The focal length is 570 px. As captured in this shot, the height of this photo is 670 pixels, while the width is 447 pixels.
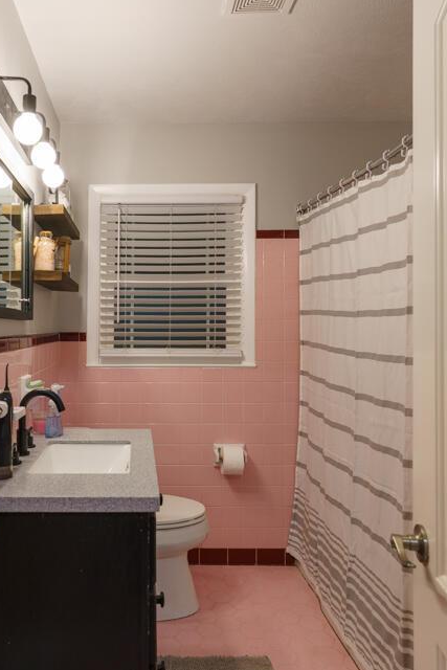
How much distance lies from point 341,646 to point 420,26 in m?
2.22

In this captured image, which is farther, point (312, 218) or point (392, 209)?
point (312, 218)

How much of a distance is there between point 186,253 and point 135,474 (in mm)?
1854

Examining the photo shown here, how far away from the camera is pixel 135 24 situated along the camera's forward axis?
2.29m

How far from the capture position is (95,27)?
7.56ft

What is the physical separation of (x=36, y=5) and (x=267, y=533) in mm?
2664

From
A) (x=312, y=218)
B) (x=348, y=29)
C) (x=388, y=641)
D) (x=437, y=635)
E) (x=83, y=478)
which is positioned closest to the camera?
(x=437, y=635)

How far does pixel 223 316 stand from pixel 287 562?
141 cm

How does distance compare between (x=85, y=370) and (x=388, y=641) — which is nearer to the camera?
(x=388, y=641)

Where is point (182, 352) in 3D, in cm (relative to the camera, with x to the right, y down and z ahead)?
(-23, 10, 316)

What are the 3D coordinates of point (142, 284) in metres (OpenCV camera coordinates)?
(-0.45, -0.28, 3.18)

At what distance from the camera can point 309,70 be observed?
2681 mm

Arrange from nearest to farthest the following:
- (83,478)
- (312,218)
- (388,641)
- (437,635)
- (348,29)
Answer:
1. (437,635)
2. (83,478)
3. (388,641)
4. (348,29)
5. (312,218)

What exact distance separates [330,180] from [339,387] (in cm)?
129

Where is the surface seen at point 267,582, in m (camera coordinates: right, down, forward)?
(0.23, 1.29, 2.89)

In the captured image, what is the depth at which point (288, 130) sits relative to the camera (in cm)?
325

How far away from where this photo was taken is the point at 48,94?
9.33ft

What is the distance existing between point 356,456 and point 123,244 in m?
1.72

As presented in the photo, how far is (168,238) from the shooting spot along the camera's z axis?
126 inches

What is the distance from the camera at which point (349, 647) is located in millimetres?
2251

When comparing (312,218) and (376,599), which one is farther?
(312,218)

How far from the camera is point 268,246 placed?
3.22m

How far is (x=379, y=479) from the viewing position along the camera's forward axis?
2.10 metres
